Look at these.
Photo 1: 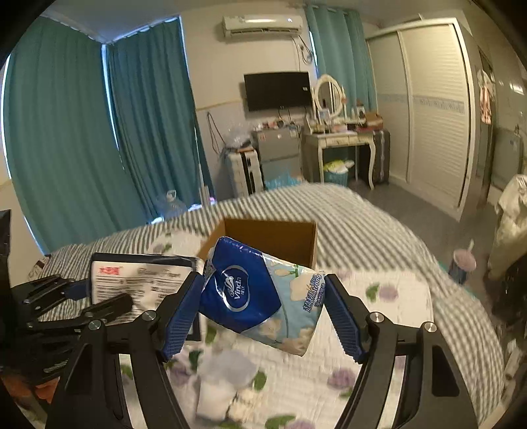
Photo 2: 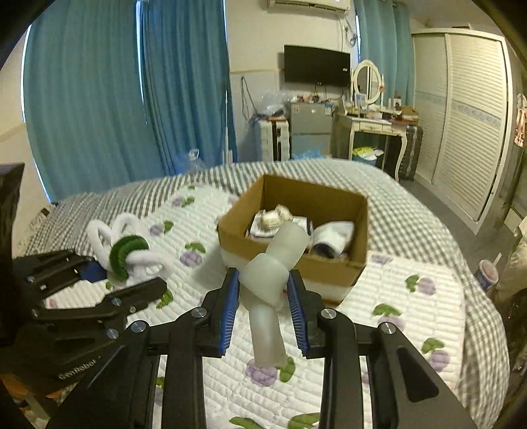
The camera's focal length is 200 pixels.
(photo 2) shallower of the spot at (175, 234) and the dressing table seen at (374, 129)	spot at (175, 234)
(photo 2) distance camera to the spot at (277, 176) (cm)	41
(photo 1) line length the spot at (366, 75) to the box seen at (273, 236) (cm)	272
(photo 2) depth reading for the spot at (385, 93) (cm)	171
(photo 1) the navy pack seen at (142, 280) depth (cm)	15
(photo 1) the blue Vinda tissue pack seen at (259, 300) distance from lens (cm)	10
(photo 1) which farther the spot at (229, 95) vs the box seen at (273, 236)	spot at (229, 95)
